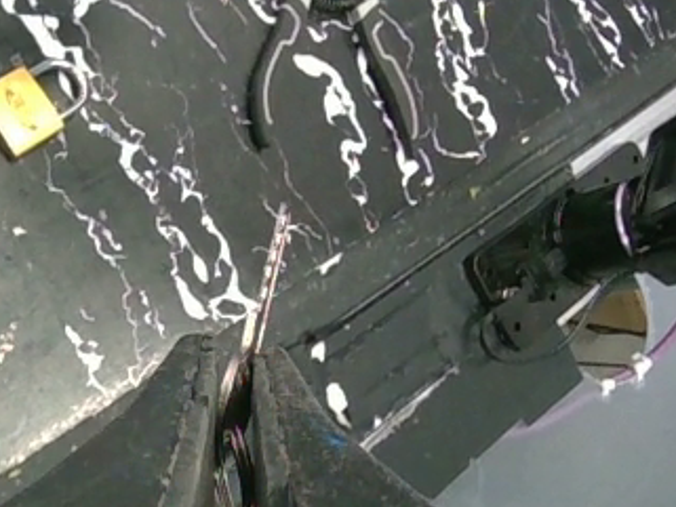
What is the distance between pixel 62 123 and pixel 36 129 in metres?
0.014

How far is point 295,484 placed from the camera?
8.7cm

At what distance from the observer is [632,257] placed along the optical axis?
1.891 ft

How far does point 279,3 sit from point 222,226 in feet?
0.480

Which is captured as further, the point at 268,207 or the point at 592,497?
the point at 592,497

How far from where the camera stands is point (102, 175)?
1.524 ft

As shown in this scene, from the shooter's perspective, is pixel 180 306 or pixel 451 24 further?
pixel 451 24

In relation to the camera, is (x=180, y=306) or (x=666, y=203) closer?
(x=180, y=306)

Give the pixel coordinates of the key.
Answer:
(276, 268)

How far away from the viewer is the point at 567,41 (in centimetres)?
69.3

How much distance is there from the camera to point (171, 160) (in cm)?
48.9

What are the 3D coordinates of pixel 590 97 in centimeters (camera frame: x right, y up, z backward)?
(18.5, 11.6, -69.8)

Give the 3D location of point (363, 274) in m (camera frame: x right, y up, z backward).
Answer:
(0.013, -0.013, -0.553)

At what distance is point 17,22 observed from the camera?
1.481 feet

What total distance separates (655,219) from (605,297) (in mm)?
126

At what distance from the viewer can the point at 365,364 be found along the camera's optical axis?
1.779ft

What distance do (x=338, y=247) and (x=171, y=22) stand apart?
16.1 centimetres

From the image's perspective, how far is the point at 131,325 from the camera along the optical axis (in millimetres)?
460
